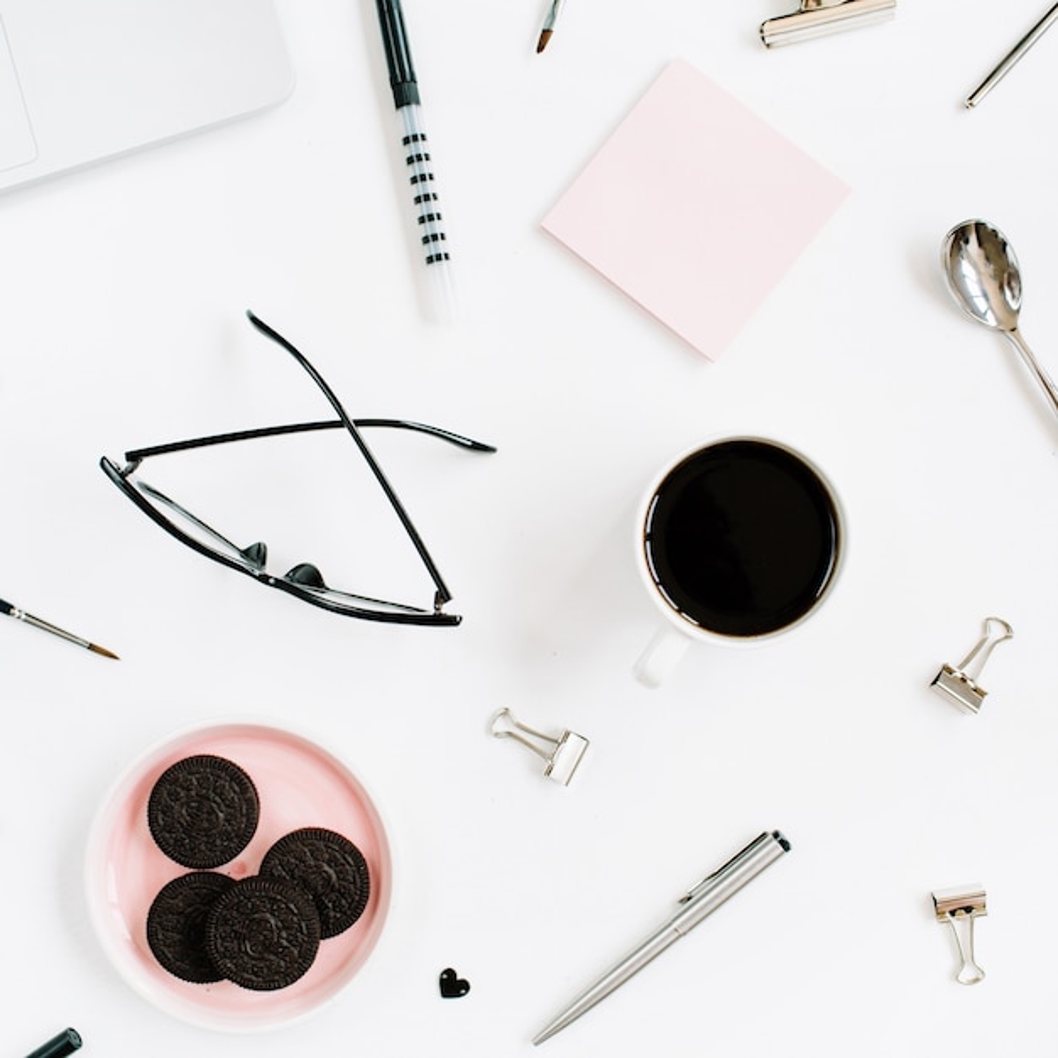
<question>Camera distance of the pink sticky note, in inches? Number only.</question>
<answer>23.9</answer>
<question>Tell me the distance between the camera and the spot at (1023, 496). Measure in inches. Number only.</question>
<answer>24.0</answer>
<question>From where this photo was taken, how far away is the black eyeglasses, in inches? Number only.</question>
<answer>23.4</answer>
<question>How far into the scene is the chocolate sandwich cookie @ (203, 812), counting from the camera, in inches? Number only.</question>
<answer>23.3</answer>
<question>what is distance of the white coffee mug to the camera
Measure in inches. Number only.</question>
<answer>22.6</answer>
<question>Would the silver ballpoint pen @ (678, 921) be more than 38 inches from the camera in this shot?</question>
<answer>nope</answer>
<question>Find the distance between the spot at (710, 573) and the camera. Measure in inches. Number only.</question>
<answer>22.6</answer>
<question>Compute the depth of the pink ceramic plate in camera coordinates. Measure in inches. Number only.</question>
<answer>23.9</answer>
